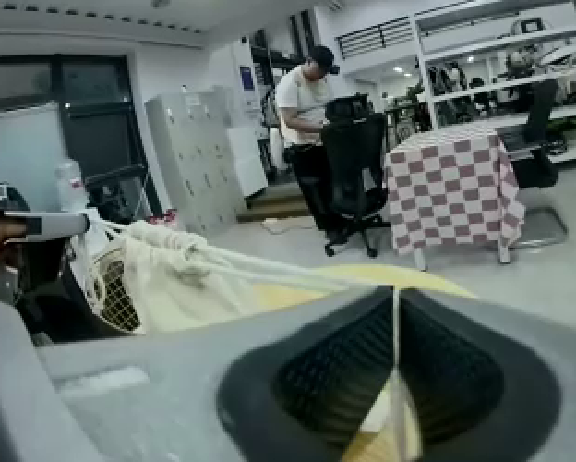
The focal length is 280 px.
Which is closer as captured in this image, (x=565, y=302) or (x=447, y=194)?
(x=565, y=302)

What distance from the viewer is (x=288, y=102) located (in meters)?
2.02

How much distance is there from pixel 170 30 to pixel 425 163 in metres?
4.09

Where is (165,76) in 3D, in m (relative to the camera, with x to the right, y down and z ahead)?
(-1.849, -1.986, 3.646)

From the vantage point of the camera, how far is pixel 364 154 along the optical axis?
1.81 m

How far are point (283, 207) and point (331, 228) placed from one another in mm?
1447

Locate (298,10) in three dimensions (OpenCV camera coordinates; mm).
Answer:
(-71, -2789, 2975)

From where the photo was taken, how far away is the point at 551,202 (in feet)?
5.01

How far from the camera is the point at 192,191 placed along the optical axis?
3696 millimetres

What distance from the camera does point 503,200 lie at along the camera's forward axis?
112.1 cm

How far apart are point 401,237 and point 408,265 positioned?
11.97 inches

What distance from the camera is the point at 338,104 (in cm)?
166.9

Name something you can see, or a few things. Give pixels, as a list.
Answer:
- bag [174, 281]
- pale cord [390, 422]

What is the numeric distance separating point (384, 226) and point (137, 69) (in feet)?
11.82

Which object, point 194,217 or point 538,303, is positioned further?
point 194,217

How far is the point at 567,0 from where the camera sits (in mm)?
1207

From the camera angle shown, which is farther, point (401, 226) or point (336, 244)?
point (336, 244)

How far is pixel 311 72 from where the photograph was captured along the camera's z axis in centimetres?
190.2
